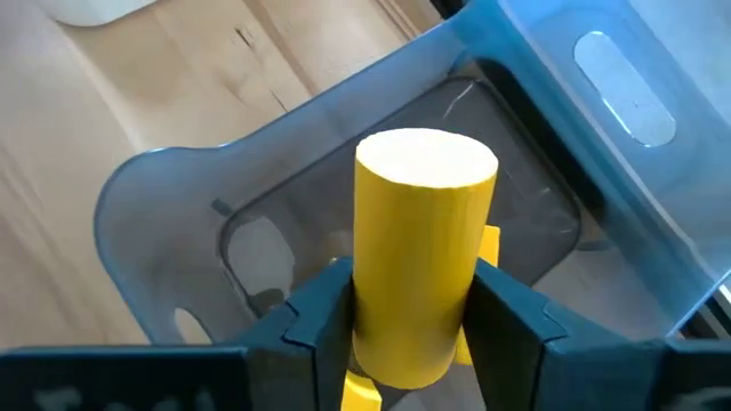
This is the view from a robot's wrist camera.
planar gripper move to the grey bin at (171, 206) = 0.080 meters left / 0.011 meters up
finger-to-yellow cylinder at (422, 257) gap = 0.034 meters
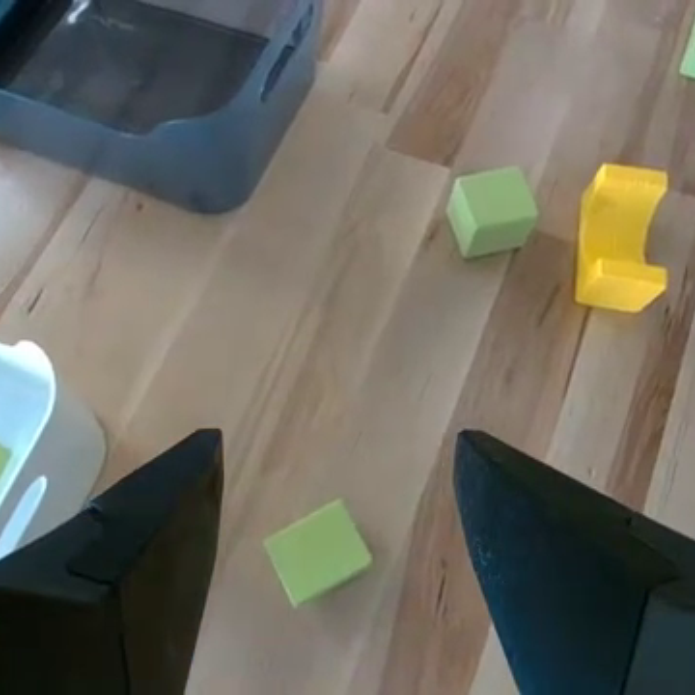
planar gripper move to the green cube = 0.000 meters left / 0.106 meters down
